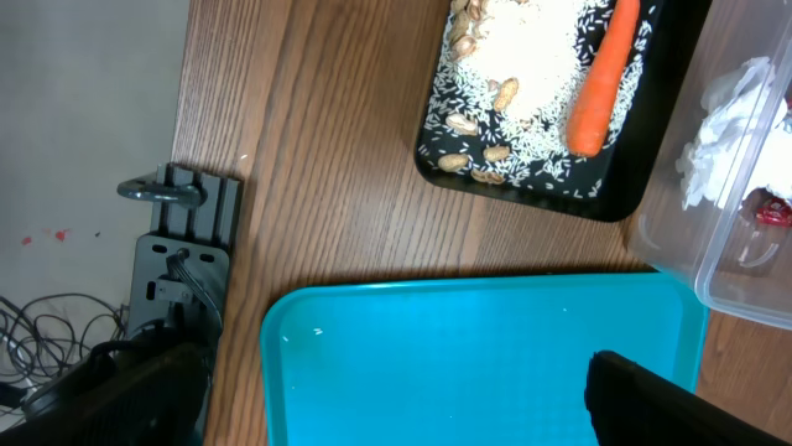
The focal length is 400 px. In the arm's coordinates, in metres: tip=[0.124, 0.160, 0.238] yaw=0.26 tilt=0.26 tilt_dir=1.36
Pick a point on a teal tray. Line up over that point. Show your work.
Teal tray: pixel (433, 363)
Where the gripper would land: (361, 197)
Error right in the picture ~ 0.066 m
Error up in the picture ~ -0.158 m
Picture right, in the arm's axes = (cos(yaw), sin(yaw)) = (cos(0.26), sin(0.26)) = (0.966, 0.257)
Picture up, in the arm's axes = (-sin(yaw), cos(yaw)) = (-0.257, 0.966)
Move = error right * picture right + error up * picture up = 0.066 * (0.966, 0.257) + (-0.158) * (-0.257, 0.966) = (0.104, -0.136) m
Target = tip + move = (0.124, 0.160) + (0.104, -0.136) = (0.228, 0.024) m
Length of the move = sqrt(0.104**2 + (-0.136)**2) = 0.171 m
Lined up before moving (within 0.02 m)? 0.171 >= 0.02, so no
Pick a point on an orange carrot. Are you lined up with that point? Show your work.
Orange carrot: pixel (589, 119)
Where the gripper would land: (361, 197)
Error right in the picture ~ 0.177 m
Error up in the picture ~ 0.065 m
Picture right, in the arm's axes = (cos(yaw), sin(yaw)) = (cos(0.26), sin(0.26)) = (0.966, 0.257)
Picture up, in the arm's axes = (-sin(yaw), cos(yaw)) = (-0.257, 0.966)
Move = error right * picture right + error up * picture up = 0.177 * (0.966, 0.257) + 0.065 * (-0.257, 0.966) = (0.154, 0.108) m
Target = tip + move = (0.124, 0.160) + (0.154, 0.108) = (0.278, 0.268) m
Length of the move = sqrt(0.154**2 + 0.108**2) = 0.188 m
Lined up (within 0.02 m)? 0.188 >= 0.02, so no
